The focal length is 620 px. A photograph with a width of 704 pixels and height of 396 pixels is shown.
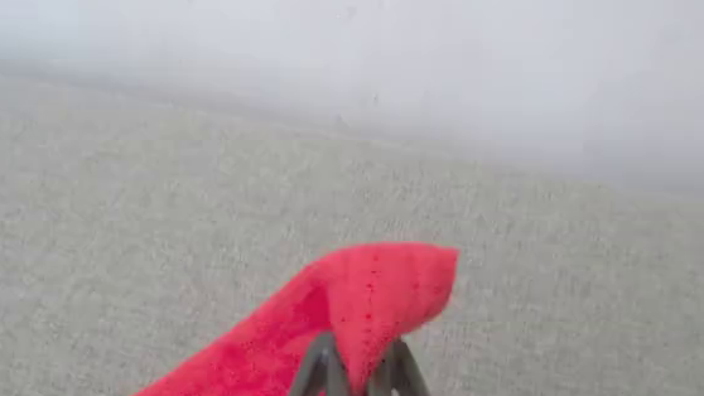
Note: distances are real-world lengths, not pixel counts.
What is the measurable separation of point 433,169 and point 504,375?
0.108m

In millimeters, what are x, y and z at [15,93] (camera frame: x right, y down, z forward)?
(-181, -55, 342)

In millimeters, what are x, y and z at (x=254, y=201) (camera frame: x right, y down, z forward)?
(-44, 2, 281)

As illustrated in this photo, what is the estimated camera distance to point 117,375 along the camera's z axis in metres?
0.223

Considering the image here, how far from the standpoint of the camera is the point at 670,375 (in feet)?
0.724

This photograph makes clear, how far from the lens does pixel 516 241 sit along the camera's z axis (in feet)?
0.865

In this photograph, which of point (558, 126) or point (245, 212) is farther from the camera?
point (558, 126)

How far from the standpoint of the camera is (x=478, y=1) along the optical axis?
357 millimetres

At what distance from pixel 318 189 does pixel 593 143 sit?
21.6 cm

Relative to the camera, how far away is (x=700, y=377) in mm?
220

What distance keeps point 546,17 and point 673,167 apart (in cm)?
13.9

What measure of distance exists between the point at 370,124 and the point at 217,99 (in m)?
0.121

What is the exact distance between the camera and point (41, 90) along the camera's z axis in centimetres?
34.4

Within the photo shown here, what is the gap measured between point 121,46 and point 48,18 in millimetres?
57

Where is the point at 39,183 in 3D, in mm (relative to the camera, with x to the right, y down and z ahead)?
(-145, -6, 292)

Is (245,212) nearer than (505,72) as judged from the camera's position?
Yes

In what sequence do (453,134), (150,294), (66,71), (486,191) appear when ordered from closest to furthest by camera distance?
(150,294) → (486,191) → (453,134) → (66,71)

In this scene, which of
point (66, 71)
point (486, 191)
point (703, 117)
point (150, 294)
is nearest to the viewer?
point (150, 294)

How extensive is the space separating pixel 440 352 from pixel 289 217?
90 mm

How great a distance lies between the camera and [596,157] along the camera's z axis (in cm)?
41.8

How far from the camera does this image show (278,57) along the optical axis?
436 mm

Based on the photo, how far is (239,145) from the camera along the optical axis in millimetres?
308

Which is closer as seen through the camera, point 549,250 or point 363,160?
point 549,250
